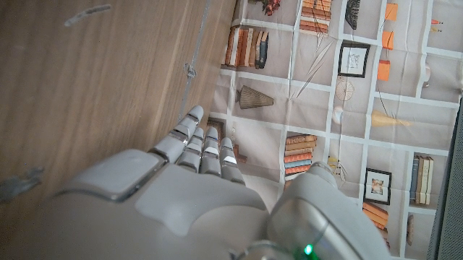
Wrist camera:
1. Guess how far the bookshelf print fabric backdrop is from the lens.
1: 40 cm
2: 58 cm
2: 58 cm
